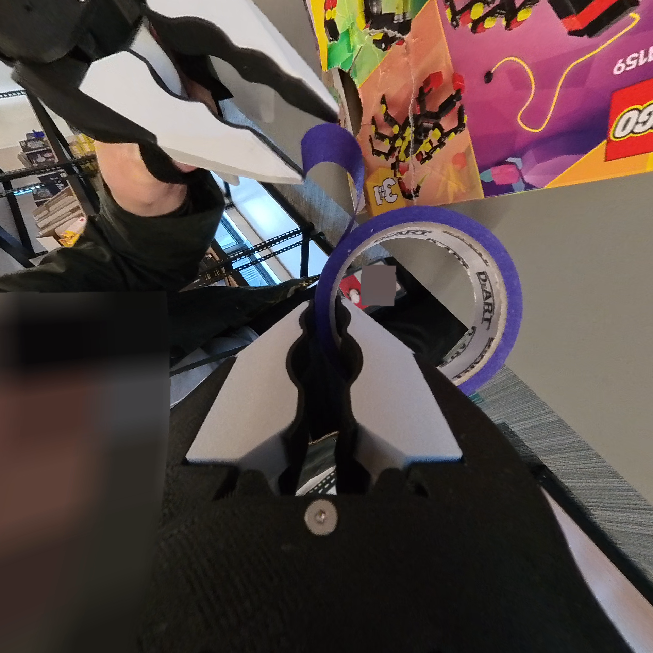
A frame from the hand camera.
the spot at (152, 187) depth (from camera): 19.8 centimeters
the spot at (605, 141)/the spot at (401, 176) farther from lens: the spot at (401, 176)
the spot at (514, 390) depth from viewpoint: 115.0 centimeters
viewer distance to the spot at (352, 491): 30.1 centimeters
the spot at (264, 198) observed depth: 207.1 centimeters
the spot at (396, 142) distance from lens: 15.8 centimeters
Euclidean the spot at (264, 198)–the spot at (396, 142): 216.0 centimeters
